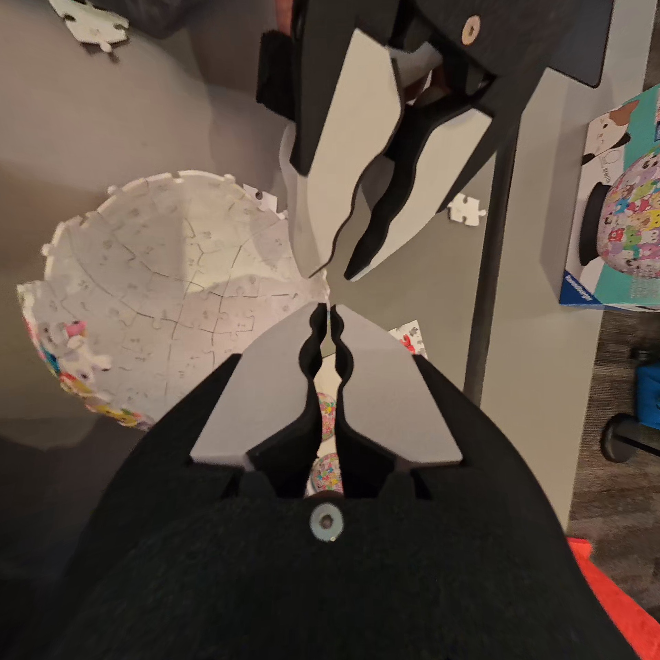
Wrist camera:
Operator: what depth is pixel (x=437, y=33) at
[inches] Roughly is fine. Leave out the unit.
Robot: 3
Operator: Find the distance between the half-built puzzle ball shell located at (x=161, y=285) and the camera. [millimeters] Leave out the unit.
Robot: 173
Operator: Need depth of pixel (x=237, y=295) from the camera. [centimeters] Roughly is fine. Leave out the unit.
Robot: 20
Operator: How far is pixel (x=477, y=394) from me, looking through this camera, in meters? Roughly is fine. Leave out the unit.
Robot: 0.28
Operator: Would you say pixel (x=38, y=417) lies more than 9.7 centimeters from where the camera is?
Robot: yes
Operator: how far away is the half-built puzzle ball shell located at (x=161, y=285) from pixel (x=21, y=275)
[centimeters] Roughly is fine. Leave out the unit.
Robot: 9
